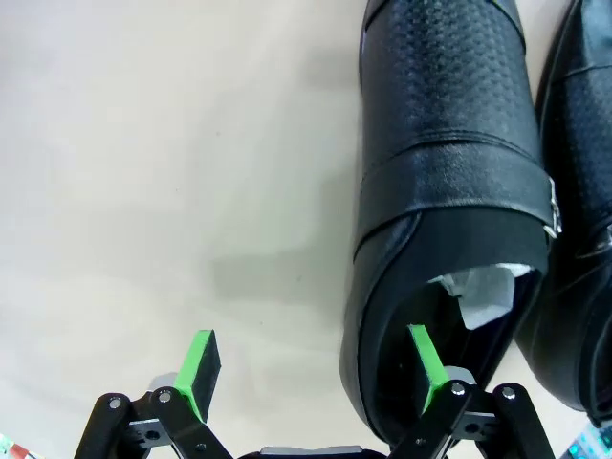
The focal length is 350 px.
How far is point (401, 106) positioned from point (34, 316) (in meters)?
0.290

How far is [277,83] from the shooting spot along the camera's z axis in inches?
6.40

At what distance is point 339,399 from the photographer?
0.233 metres

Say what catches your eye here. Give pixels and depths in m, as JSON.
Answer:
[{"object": "glossy black leather slip-on shoe", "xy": [445, 191], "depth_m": 0.096}, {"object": "tan table", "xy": [144, 143], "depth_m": 0.171}]

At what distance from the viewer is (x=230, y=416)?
0.786 feet

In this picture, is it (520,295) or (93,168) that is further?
(93,168)

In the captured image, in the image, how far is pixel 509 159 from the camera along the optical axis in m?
0.094

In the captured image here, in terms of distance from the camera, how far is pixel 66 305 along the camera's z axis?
207mm

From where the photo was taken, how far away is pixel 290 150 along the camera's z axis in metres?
0.174

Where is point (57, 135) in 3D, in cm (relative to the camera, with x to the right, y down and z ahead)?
(-15.1, -6.1, 16.7)

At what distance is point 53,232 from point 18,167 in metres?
0.052

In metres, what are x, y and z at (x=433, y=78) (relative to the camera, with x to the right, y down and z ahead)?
(0.045, -0.055, 0.108)

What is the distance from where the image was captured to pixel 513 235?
3.49 inches

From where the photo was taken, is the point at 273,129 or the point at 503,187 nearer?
the point at 503,187

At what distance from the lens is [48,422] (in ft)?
0.854

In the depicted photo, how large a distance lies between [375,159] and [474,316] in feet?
0.241

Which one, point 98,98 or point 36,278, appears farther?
point 36,278

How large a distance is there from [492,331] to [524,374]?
0.542 feet
